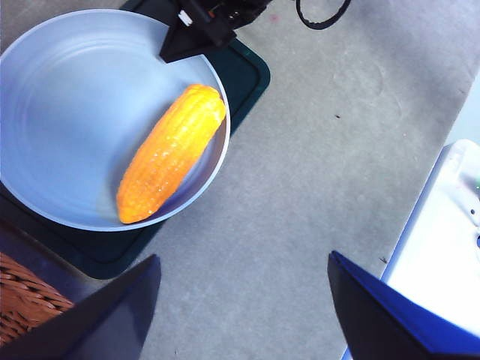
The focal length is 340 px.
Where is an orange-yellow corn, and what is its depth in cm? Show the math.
Position in the image: (171, 150)
Edges: (120, 221), (214, 89)
Apparent span = sqrt((214 - 120)^2 + (221 - 89)^2) = 162 px
True span: about 14.2 cm
Depth = focal length * true span / apparent span = 340 * 14.2 / 162 = 29.8 cm
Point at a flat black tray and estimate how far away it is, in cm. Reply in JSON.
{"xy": [251, 71], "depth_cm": 37.4}
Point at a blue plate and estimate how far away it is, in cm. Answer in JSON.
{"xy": [68, 112], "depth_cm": 31.6}
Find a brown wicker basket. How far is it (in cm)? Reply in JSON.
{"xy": [22, 296], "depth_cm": 23.9}
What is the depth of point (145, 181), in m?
0.277
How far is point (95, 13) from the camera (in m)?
0.316
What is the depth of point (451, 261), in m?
0.380
